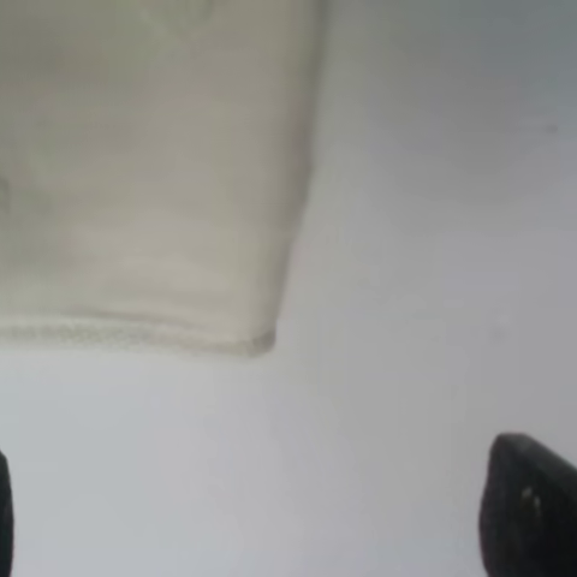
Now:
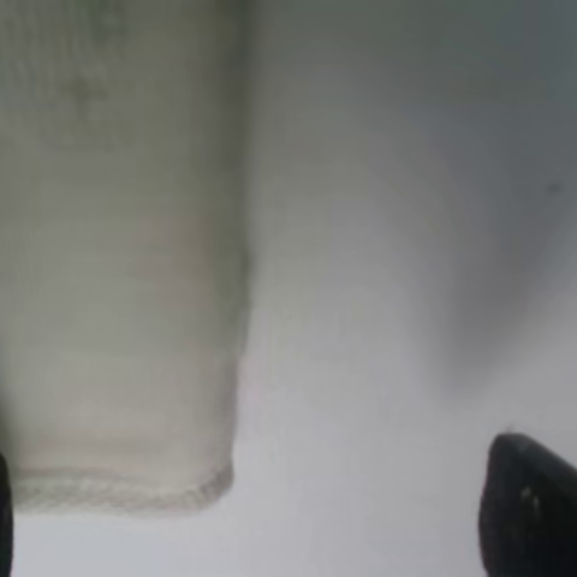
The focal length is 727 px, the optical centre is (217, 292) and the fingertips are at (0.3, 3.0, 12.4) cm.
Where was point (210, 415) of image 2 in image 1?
[265, 279]
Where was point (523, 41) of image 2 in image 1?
out of view
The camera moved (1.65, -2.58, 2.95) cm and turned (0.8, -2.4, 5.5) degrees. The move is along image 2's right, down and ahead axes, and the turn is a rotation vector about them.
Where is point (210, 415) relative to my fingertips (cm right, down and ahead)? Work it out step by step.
In image 1: (265, 279)
Lens distortion: small
With the camera's turn undone = (265, 279) rotated by (-0.8, 2.4, -5.5) degrees = (295, 283)
Parallax in y = 283 − 415 = -132 px
Pixels from centre = 283 − 292 = -9 px
Depth = (focal length × move down − pixels from centre × move ahead) ÷ parallax = (727 × (-2.58) − (-9) × 2.95) ÷ (-132) = (-1875.66 − (-26.55)) ÷ (-132) = -1849.11 ÷ (-132) = 14.0 cm
Right of the camera = (x − centre x) × depth ÷ focal length = (210 − 217) × 14.0 ÷ 727 = -0.1 cm
Down from the camera = (y − centre y) × depth ÷ focal length = (415 − 292) × 14.0 ÷ 727 = 2.4 cm
From the fingertips = (right, down, depth) − fingertips = (-0.1, 2.4, 14.0) − (0.3, 3.0, 12.4) = (-0.4, -0.6, 1.6) cm
Would the fingertips close on that exact spot? no
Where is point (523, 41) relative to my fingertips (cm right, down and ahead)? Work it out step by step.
In image 1: out of view, so can't triangulate
Estimated depth ≈ 10.8 cm
Right of the camera = (x − centre x) × depth ÷ focal length = (523 − 217) × 10.8 ÷ 727 = 4.5 cm
Down from the camera = (y − centre y) × depth ÷ focal length = (41 − 292) × 10.8 ÷ 727 = -3.7 cm
From the fingertips = (right, down, depth) − fingertips = (4.5, -3.7, 10.8) − (0.3, 3.0, 12.4) = (4.2, -6.7, -1.6) cm
Would the fingertips close on that exact spot? no
